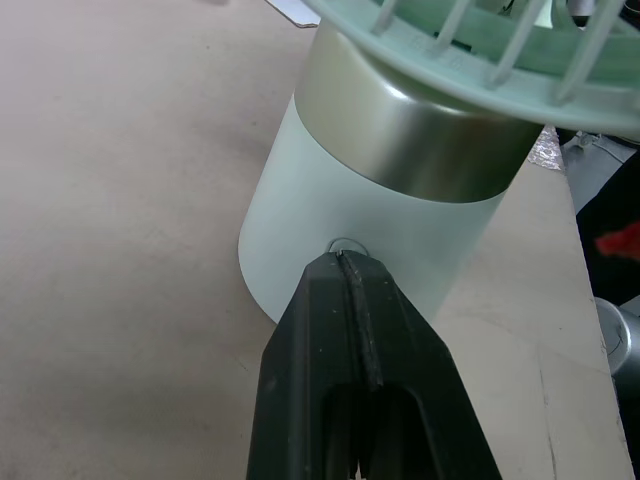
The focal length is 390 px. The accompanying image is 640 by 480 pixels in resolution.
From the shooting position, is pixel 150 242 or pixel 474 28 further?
pixel 150 242

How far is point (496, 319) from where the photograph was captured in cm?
15.2

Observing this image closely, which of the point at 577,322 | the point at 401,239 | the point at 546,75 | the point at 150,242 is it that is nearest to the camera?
the point at 546,75

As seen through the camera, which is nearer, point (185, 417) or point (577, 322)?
point (185, 417)

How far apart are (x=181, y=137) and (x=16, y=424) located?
0.12 m

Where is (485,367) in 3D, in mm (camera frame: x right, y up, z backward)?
(58, -46, -137)

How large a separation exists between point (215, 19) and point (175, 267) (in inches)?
7.95

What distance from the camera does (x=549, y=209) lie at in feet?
0.70

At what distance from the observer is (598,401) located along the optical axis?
13.9 centimetres

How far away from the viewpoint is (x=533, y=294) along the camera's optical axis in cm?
16.7

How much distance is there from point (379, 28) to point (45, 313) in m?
0.11

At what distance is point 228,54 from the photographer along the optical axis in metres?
0.23

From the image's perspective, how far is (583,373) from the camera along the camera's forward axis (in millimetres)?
146

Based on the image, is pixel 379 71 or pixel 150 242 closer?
pixel 379 71

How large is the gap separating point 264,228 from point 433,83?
0.07 m

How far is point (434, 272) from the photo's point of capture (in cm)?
11.0

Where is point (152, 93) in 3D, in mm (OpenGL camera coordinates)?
(-81, 69, -186)

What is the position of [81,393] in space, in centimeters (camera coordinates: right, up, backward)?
(-6.2, -4.0, -9.9)

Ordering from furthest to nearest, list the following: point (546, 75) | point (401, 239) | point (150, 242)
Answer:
point (150, 242) → point (401, 239) → point (546, 75)

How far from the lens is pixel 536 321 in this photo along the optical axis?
0.514 ft

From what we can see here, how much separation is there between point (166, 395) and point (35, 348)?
37 millimetres

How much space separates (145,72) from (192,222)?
0.10 meters

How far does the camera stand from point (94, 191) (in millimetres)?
140
